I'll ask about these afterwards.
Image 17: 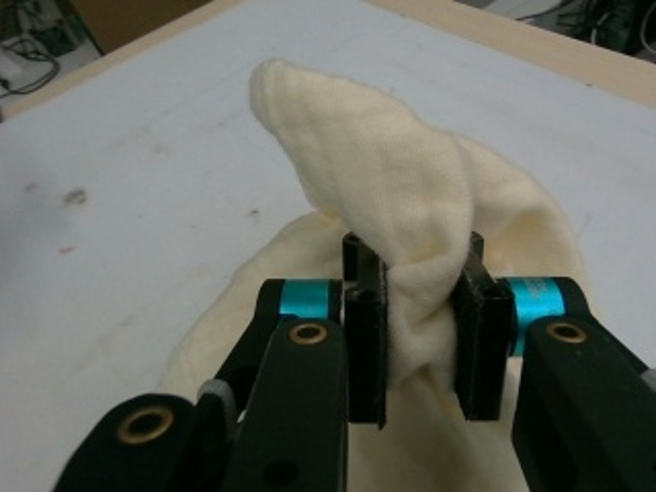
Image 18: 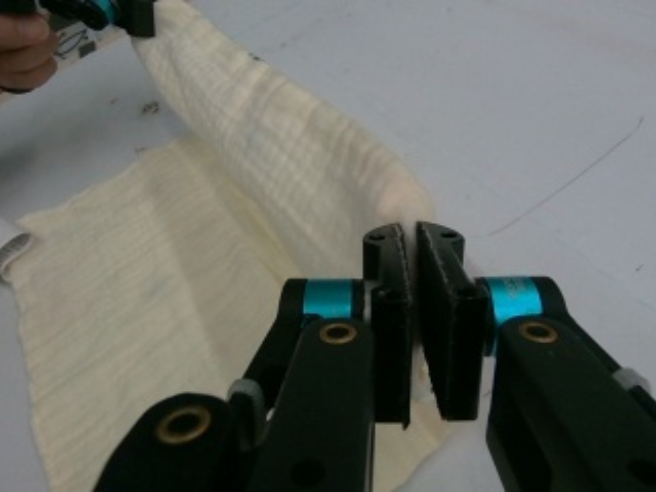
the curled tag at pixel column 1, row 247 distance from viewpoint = 32.7 centimetres
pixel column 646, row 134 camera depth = 22.6 centimetres
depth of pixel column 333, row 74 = 34.8 centimetres
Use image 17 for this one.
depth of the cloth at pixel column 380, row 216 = 9.2 centimetres
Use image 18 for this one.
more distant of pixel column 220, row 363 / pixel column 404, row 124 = pixel column 404, row 124
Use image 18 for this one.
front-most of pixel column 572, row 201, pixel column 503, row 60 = pixel column 572, row 201
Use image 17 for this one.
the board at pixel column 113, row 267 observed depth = 30.4 centimetres
